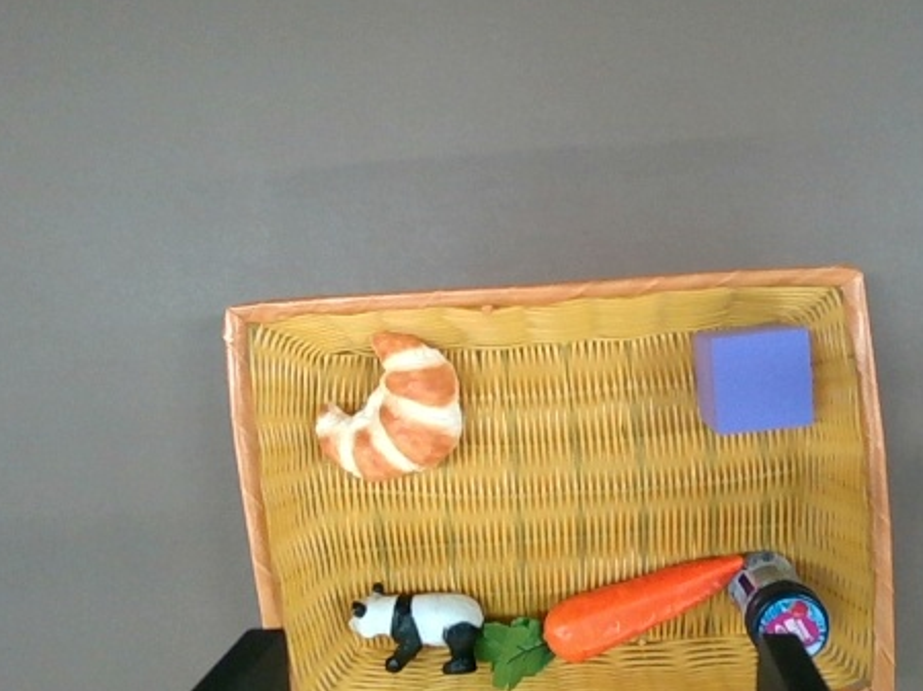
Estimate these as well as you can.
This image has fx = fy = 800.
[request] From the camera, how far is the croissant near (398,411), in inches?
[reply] Roughly 19.8 inches.
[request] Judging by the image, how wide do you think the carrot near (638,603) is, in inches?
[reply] Roughly 1.4 inches.
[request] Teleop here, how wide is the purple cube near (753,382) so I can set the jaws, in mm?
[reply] Roughly 73 millimeters.
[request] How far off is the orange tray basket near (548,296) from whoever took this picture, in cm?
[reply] Roughly 48.8 centimeters.
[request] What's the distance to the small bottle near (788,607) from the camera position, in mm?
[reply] Roughly 474 millimeters.
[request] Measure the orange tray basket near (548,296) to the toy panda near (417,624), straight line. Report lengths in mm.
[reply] Roughly 236 millimeters.
